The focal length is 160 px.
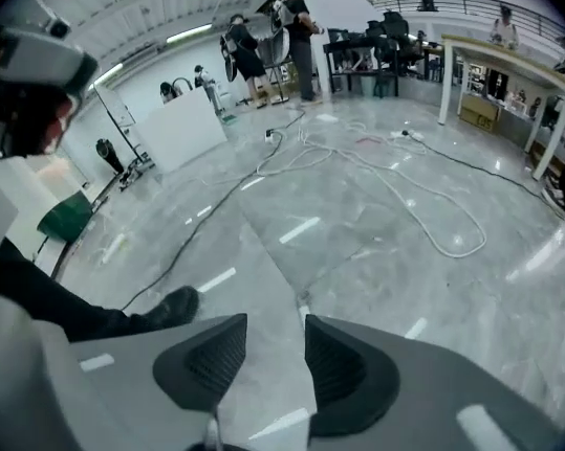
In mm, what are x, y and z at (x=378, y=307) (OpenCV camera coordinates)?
(221, 182, 301)

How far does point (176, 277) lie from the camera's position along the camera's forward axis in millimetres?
486

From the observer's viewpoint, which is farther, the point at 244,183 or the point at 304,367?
the point at 244,183

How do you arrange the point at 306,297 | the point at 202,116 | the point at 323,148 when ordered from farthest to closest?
the point at 202,116 > the point at 323,148 > the point at 306,297

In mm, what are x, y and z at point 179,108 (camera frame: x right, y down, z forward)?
(-891, -1056, 1082)

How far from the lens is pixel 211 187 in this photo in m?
0.847

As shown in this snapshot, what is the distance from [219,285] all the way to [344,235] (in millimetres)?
398

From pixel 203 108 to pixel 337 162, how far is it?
4.433 feet

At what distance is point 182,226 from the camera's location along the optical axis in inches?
26.51

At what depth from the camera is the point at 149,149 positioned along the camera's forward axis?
1141mm

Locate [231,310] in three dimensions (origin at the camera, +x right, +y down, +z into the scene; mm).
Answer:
(-137, 225, 374)

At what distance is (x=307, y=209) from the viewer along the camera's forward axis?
55.2 centimetres

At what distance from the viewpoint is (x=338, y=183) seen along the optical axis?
610mm

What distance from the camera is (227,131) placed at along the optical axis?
1807 mm

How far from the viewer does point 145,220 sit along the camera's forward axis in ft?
2.811

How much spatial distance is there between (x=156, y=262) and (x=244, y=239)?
43.2 cm

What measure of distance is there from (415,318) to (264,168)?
86.0 cm

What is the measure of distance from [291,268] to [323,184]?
376mm

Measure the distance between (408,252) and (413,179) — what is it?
1.218 feet

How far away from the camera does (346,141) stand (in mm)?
851

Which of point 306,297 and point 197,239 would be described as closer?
point 306,297

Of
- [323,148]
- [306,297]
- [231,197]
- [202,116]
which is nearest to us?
[306,297]

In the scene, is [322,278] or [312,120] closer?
[322,278]
